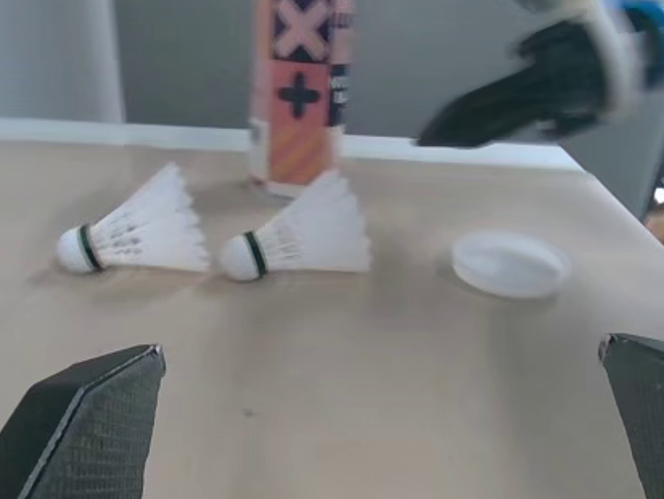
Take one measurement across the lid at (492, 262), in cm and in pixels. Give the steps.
Real size: about 7.1 cm
Edges: (451, 257), (569, 273)
Apparent size = sqrt((569 - 451)^2 + (273 - 257)^2) = 119 px
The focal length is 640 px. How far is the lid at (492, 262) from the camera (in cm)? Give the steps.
Depth = focal length * real size / apparent size = 640 * 7.1 / 119 = 38.2 cm
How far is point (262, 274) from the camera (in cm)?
33.9
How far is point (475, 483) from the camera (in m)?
0.228
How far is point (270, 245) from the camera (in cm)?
33.7
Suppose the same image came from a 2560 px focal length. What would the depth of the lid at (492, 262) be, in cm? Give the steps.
Depth = focal length * real size / apparent size = 2560 * 7.1 / 119 = 152.7 cm
